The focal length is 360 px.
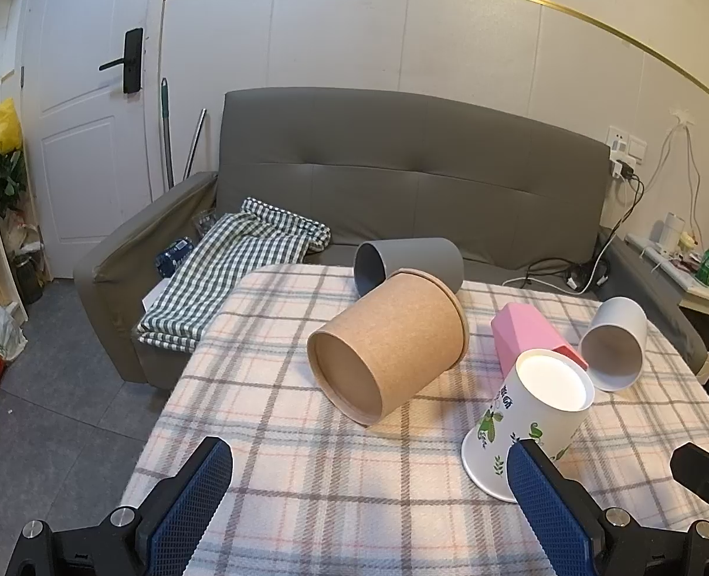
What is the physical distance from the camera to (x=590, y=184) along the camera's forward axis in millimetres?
872

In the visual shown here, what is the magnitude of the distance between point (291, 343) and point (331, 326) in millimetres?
102

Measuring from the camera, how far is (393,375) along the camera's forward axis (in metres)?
0.208

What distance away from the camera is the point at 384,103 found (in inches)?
34.63

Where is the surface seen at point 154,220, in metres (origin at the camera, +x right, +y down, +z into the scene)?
(-0.484, -0.181, 0.775)

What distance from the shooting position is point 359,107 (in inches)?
35.07

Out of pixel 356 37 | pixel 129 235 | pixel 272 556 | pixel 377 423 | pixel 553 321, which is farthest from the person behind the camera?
pixel 356 37

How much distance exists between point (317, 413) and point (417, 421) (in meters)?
0.072

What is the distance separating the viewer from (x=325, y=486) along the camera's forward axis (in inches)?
7.62

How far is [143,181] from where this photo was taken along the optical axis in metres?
1.145

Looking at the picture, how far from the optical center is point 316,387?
0.268 metres

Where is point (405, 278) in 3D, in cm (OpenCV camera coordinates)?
(3.6, -0.7, 25.8)

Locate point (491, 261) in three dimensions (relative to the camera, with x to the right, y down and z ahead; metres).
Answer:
(0.389, -0.084, 0.985)

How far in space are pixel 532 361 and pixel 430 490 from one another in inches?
4.00

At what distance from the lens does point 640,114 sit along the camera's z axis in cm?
82.8

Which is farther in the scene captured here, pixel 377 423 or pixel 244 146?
pixel 244 146

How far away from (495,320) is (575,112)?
99.7cm

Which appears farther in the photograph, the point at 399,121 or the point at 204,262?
the point at 399,121

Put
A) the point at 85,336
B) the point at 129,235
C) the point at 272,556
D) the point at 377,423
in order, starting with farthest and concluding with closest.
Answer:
the point at 85,336 > the point at 129,235 > the point at 377,423 > the point at 272,556

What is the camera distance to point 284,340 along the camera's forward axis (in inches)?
12.43

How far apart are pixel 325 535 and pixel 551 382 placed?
155 mm

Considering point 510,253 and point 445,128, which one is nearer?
point 445,128

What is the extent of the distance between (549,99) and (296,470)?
1.168 meters
